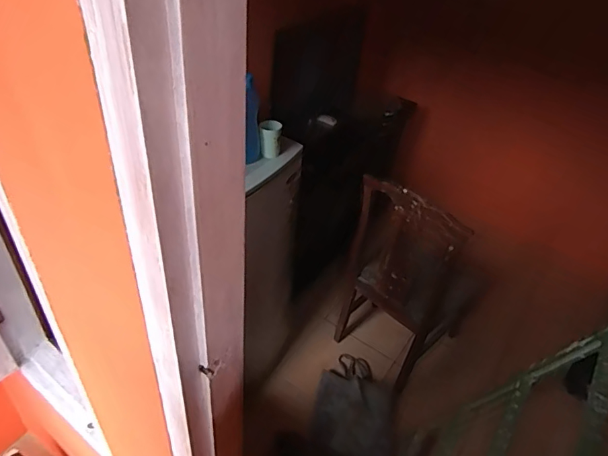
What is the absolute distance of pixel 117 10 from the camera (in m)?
0.259

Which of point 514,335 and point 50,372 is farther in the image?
point 514,335

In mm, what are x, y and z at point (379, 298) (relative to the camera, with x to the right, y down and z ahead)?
(313, 294, 1888)

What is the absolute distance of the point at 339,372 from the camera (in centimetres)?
199.0

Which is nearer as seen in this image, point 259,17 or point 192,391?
point 192,391

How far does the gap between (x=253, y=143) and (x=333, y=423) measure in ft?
3.877

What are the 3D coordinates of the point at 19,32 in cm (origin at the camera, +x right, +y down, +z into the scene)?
(-29.1, -20.0, 45.8)

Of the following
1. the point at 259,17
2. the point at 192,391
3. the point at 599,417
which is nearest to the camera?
the point at 192,391

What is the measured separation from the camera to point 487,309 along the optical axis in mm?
2567

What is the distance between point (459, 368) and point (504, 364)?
233 mm

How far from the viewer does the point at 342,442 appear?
5.813 feet

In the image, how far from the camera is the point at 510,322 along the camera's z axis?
8.119 ft

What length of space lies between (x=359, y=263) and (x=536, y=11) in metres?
1.720

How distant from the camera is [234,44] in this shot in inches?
12.67

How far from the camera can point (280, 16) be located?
1.634 meters

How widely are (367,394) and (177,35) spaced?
5.966 feet

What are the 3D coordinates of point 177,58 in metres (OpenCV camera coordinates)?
(-0.081, -0.109, 0.290)

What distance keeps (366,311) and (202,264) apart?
1883 mm

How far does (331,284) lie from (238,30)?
1.871 meters

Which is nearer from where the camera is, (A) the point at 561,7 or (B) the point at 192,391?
(B) the point at 192,391

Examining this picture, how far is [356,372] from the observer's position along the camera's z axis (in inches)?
79.77

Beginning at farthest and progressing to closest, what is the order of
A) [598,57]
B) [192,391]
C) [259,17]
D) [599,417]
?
[598,57] → [259,17] → [599,417] → [192,391]

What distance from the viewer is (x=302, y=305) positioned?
2.200 m
